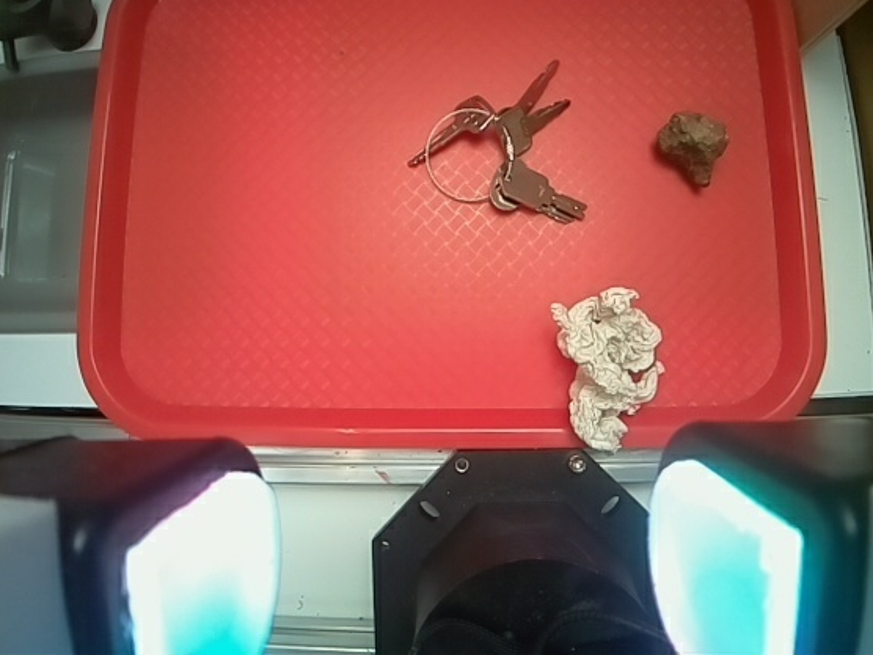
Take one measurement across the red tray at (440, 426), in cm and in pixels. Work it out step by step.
Actual span ~ 41.1 cm
Edges: (88, 186), (812, 186)
Span in the image = 812 - 88 = 724 px
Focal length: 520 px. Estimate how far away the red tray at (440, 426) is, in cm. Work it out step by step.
Distance from the camera = focal length * actual span / span in the image = 520 * 41.1 / 724 = 29.5 cm
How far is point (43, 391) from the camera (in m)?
0.308
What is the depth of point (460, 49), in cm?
30.4
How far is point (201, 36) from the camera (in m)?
0.310
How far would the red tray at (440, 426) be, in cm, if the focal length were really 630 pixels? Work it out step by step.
Distance from the camera = focal length * actual span / span in the image = 630 * 41.1 / 724 = 35.8 cm
